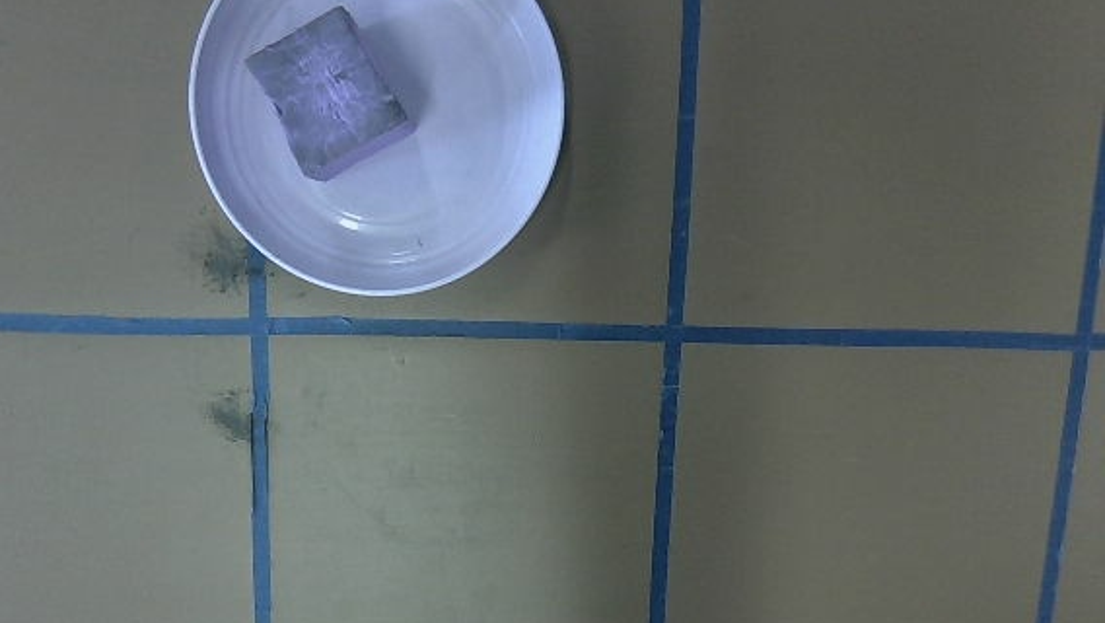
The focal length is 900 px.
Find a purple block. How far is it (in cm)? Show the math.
Position in the image: (337, 109)
Endpoints: (292, 33), (363, 156)
Size in the image = √((363 − 292)² + (156 − 33)²) = 142 px
Real size ≈ 6.7 cm
Depth = focal length × real size ÷ size in the image = 900 × 6.7 ÷ 142 = 42.5 cm
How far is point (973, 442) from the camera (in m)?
0.54
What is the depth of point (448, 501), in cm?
54.0
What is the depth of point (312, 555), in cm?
54.5
